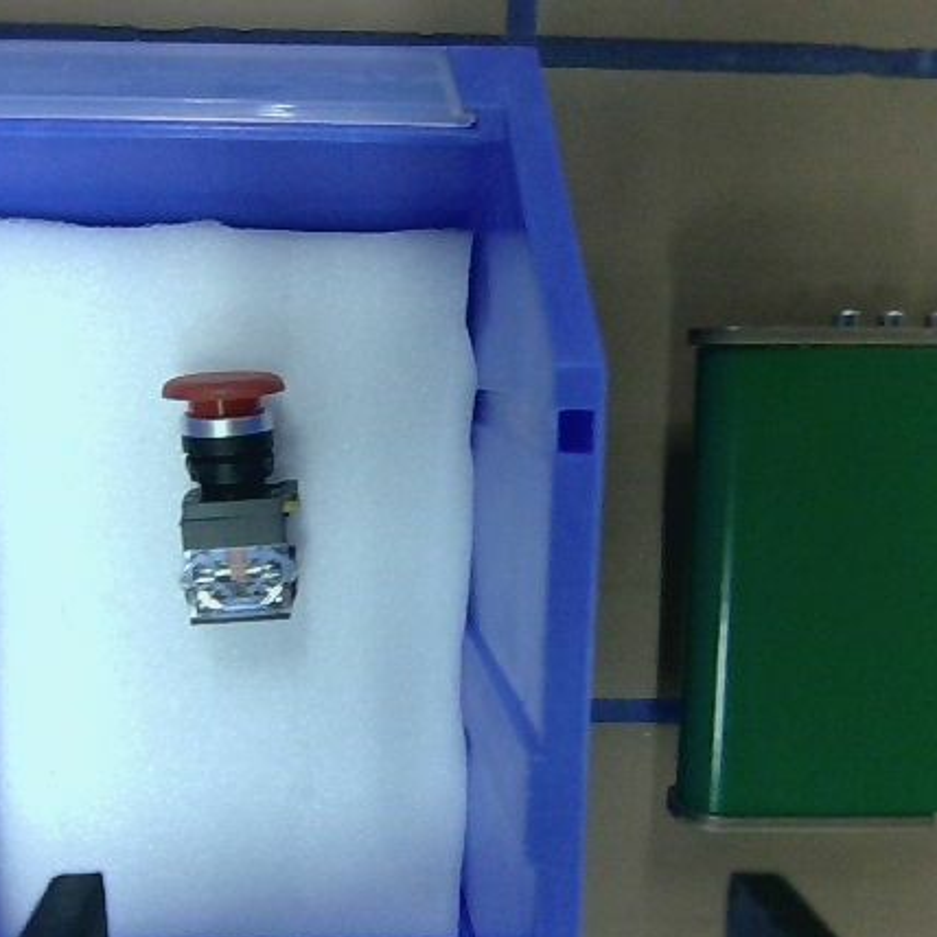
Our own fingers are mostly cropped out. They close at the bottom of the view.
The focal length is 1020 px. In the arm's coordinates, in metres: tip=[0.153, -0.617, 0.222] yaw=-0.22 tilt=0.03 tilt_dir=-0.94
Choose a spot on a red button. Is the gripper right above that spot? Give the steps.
Red button: at (233, 493)
Where the gripper would land: (374, 623)
Gap right in the picture ≈ -0.044 m
Gap up in the picture ≈ 0.049 m
Picture right, in the arm's axes = (cos(yaw), sin(yaw)) = (cos(-0.22), sin(-0.22)) = (0.976, -0.218)
Picture up, in the arm's axes = (-sin(yaw), cos(yaw)) = (0.218, 0.976)
Move = gap right × picture right + gap up × picture up = -0.044 × (0.976, -0.218) + 0.049 × (0.218, 0.976) = (-0.032, 0.057) m
New position = tip + move = (0.153, -0.617) + (-0.032, 0.057) = (0.121, -0.560) m
Distance to move = √((-0.032)² + 0.057²) = 0.065 m
Lined up (within 0.02 m)? 0.065 ≥ 0.02, so no
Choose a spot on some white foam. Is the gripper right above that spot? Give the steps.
White foam: at (77, 767)
Where the gripper would land: (374, 623)
Gap right in the picture ≈ -0.106 m
Gap up in the picture ≈ -0.050 m
Picture right, in the arm's axes = (cos(yaw), sin(yaw)) = (cos(-0.22), sin(-0.22)) = (0.976, -0.218)
Picture up, in the arm's axes = (-sin(yaw), cos(yaw)) = (0.218, 0.976)
Move = gap right × picture right + gap up × picture up = -0.106 × (0.976, -0.218) + (-0.050) × (0.218, 0.976) = (-0.114, -0.026) m
New position = tip + move = (0.153, -0.617) + (-0.114, -0.026) = (0.039, -0.643) m
Distance to move = √((-0.114)² + (-0.026)²) = 0.117 m
Lined up (within 0.02 m)? 0.117 ≥ 0.02, so no
